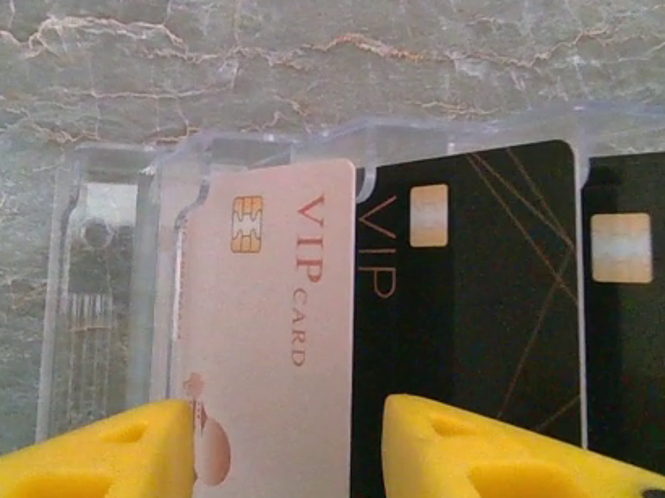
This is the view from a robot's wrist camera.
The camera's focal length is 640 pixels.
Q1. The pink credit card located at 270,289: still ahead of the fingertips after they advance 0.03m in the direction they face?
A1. no

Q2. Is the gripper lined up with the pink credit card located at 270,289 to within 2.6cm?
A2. yes

